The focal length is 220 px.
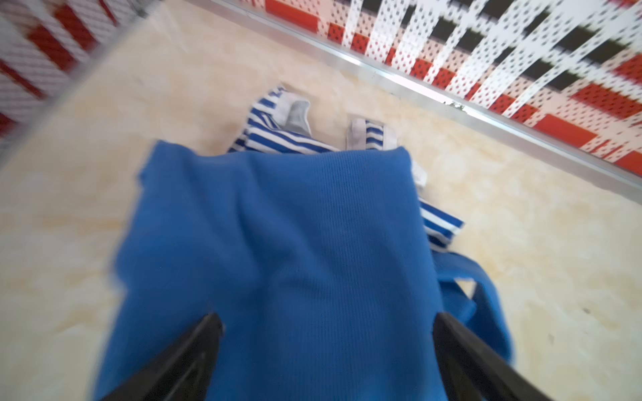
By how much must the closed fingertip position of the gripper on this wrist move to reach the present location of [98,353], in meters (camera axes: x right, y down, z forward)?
(-0.136, 0.037, 0.042)

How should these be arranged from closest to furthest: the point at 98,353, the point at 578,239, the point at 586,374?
the point at 98,353 < the point at 586,374 < the point at 578,239

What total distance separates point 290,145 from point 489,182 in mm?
202

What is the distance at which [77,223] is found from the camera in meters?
0.155

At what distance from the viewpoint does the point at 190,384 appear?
7.8 cm

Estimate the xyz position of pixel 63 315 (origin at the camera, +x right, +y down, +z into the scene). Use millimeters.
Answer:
(-161, 68, 138)

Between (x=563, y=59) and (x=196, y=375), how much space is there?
0.375 m

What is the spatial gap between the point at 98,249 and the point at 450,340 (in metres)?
0.212

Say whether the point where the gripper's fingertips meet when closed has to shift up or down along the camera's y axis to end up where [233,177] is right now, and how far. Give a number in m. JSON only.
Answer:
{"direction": "up", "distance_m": 0.062}

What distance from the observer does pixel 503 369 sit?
0.213 ft

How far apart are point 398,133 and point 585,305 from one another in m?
0.221

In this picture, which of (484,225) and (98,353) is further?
(484,225)

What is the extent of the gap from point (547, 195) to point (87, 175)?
0.414 m

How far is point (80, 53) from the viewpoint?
23.9cm

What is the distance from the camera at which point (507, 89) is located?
271 mm

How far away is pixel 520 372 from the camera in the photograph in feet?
0.572

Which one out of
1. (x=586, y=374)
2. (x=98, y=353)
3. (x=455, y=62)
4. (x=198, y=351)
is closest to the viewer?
(x=198, y=351)

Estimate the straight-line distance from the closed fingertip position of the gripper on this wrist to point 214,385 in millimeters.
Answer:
55

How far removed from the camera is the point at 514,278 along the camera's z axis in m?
0.199

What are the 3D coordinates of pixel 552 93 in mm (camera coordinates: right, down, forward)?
(262, -113, 258)

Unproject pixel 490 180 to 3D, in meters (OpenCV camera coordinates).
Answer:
(0.168, -0.016, 0.228)

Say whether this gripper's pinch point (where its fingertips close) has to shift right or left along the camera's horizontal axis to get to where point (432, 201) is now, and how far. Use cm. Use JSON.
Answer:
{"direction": "right", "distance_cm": 10.1}

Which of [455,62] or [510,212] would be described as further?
[455,62]

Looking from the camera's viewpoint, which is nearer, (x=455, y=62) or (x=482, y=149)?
(x=482, y=149)

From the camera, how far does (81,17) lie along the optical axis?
23.0 cm

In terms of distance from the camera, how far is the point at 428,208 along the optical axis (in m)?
0.159

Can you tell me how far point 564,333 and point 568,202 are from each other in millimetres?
125
